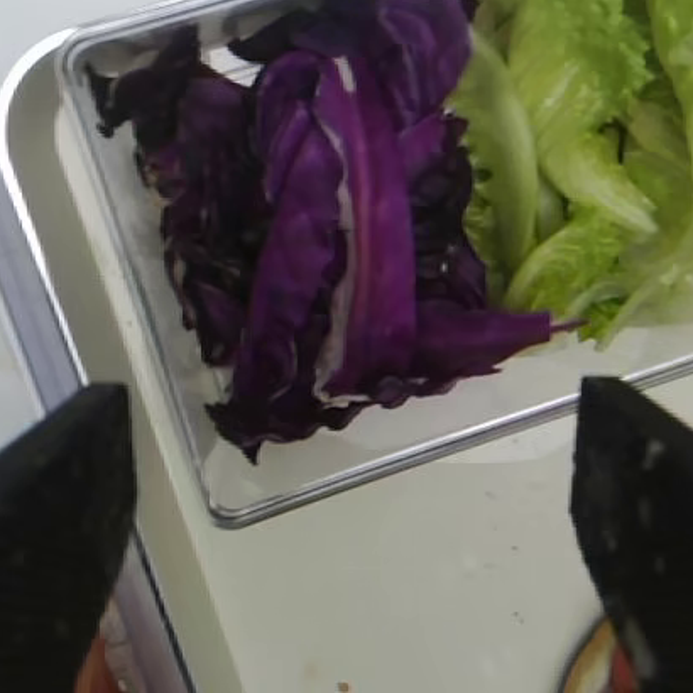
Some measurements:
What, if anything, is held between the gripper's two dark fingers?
The gripper isn't holding anything between its fingers.
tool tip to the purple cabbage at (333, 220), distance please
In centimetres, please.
11.4cm.
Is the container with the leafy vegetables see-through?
Yes, it's clear.
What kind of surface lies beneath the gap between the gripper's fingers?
It is a smooth, pale off-white surface with a few small specks on it.
